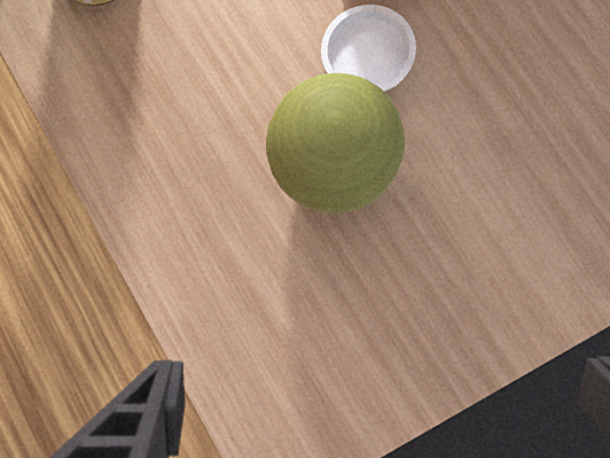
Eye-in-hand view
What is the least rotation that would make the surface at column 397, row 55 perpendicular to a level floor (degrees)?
90
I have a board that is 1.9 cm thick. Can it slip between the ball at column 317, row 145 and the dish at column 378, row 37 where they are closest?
No
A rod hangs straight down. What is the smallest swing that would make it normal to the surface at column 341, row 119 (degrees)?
6
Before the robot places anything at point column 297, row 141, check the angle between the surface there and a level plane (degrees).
35
